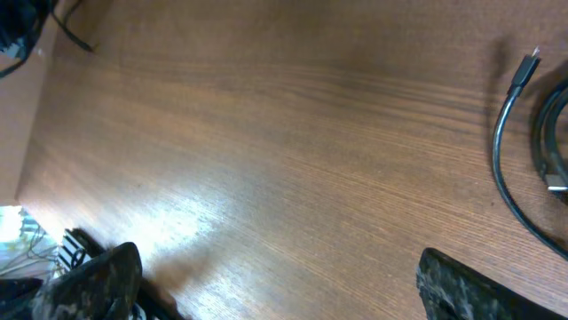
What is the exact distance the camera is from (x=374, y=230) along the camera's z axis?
270mm

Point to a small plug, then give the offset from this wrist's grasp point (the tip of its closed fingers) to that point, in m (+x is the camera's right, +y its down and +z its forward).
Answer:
[527,68], offset (0.176, -0.099, 0.110)

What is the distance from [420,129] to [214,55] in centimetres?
30.1

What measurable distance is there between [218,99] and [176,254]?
0.229 m

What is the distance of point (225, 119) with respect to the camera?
391 mm

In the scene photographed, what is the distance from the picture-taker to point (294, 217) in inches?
12.48

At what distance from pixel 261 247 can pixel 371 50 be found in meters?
0.247

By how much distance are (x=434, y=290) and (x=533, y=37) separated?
24.5 cm

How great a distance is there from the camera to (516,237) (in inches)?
8.47

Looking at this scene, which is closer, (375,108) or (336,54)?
(375,108)

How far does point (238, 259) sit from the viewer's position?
13.82 inches

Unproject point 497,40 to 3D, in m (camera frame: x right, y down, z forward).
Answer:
(0.179, -0.098, 0.237)

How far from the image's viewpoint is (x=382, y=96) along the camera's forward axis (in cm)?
28.2

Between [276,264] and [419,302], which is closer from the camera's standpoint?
[419,302]

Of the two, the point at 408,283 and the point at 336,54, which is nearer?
the point at 408,283

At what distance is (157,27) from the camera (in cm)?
50.9

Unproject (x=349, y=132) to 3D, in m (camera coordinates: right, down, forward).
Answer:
(0.069, -0.027, 0.296)

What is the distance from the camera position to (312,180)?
12.22 inches

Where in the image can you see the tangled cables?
(497, 164)
